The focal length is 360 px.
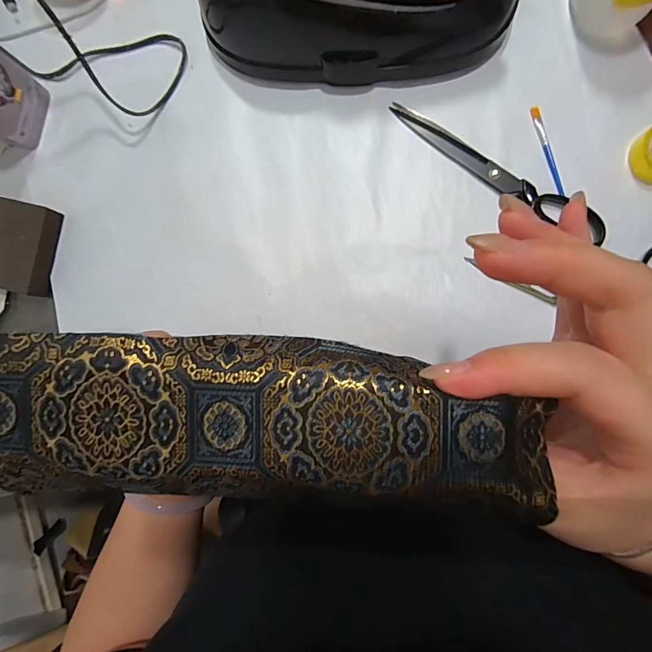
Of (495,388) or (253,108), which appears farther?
(253,108)

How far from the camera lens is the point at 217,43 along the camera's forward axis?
39.4 cm

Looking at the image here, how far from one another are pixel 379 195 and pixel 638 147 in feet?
0.811

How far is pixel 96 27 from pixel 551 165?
508 mm

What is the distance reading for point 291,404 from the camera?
0.134 m

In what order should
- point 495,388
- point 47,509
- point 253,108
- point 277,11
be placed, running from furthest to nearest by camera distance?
1. point 47,509
2. point 253,108
3. point 277,11
4. point 495,388

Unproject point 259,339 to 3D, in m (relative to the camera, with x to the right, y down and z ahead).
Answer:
(-0.026, 0.006, 0.145)

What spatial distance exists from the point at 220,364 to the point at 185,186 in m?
0.337

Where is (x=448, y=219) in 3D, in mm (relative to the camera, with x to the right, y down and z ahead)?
(126, -107, 384)

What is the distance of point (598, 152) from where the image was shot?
1.222 ft

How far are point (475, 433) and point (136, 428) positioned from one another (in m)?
0.127

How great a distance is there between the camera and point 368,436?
13.1cm

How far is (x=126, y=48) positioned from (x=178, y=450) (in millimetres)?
479

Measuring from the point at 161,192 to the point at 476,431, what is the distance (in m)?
0.411

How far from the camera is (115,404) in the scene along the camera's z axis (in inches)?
5.48

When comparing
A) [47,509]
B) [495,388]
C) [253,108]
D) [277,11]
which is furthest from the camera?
[47,509]

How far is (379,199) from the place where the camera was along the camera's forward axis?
0.391 m

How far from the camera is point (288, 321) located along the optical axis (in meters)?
0.398

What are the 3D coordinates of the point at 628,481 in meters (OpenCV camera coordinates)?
(0.109, 0.056, 0.128)

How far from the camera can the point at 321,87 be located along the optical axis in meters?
0.402

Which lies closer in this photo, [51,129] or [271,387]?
[271,387]

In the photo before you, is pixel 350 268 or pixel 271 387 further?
pixel 350 268

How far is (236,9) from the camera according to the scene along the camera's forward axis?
367 mm
